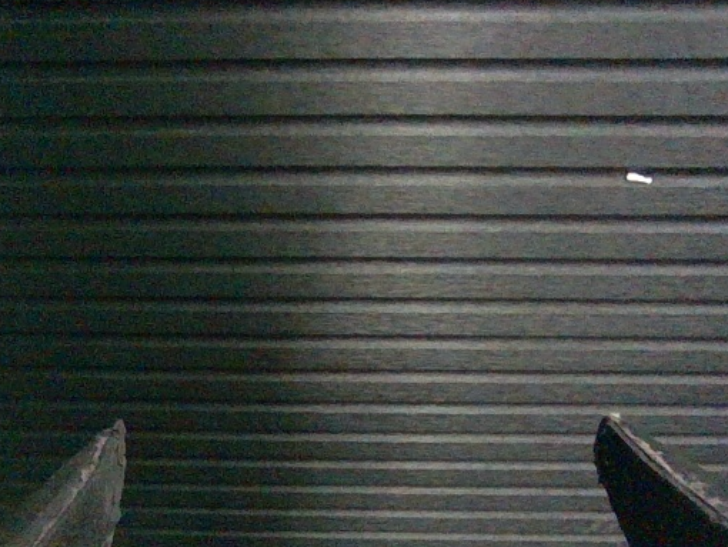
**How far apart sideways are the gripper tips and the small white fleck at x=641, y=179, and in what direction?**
Probably 6 inches to the right.

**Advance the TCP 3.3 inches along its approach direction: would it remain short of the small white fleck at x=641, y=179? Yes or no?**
yes

